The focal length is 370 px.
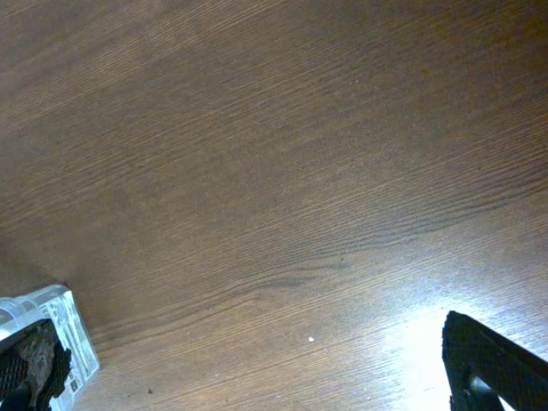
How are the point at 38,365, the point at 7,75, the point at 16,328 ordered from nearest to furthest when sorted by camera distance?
the point at 38,365 < the point at 16,328 < the point at 7,75

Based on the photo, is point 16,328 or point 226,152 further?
point 226,152

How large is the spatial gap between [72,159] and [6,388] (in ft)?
1.198

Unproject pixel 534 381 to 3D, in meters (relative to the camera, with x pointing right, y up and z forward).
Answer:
(0.044, -0.030, 0.068)

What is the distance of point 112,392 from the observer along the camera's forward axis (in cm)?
39.7

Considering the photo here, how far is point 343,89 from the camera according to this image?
381mm

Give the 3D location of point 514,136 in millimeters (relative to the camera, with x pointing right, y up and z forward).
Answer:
(234, 68, 385)

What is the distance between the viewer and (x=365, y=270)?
1.284ft

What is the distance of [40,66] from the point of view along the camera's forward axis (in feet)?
1.235

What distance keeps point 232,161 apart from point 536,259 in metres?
0.318

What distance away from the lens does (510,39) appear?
0.381 meters

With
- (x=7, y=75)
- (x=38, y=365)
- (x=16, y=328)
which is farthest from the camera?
(x=7, y=75)

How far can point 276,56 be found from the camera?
0.379 metres

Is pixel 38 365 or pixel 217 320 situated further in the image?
pixel 217 320

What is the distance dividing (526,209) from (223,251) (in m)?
0.305

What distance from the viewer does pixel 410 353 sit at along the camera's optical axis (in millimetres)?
397

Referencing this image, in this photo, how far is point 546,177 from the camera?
0.388 m

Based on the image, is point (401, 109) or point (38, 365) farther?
point (401, 109)

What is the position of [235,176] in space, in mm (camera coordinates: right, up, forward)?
(-40, 30, 385)

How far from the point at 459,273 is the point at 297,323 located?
0.562 ft

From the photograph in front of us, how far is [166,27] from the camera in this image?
1.234ft

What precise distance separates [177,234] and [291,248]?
0.398 ft

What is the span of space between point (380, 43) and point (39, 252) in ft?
1.394
